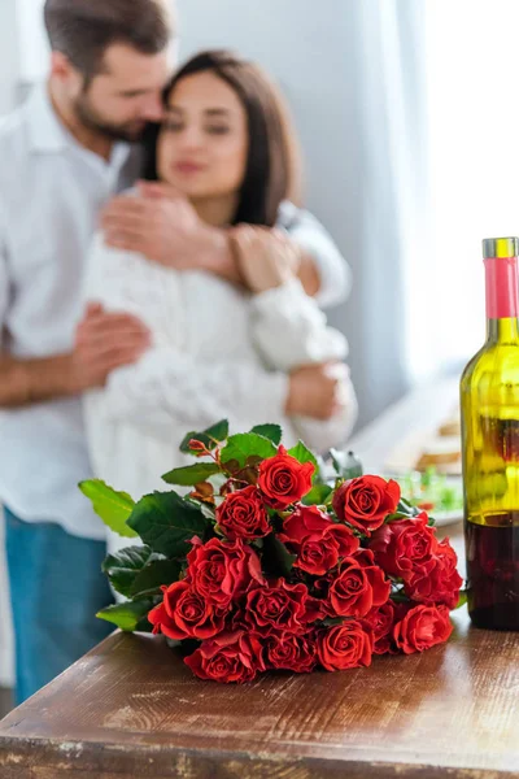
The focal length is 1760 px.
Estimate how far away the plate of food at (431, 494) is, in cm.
187.5
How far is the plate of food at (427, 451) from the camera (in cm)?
245.7
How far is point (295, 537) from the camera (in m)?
1.281
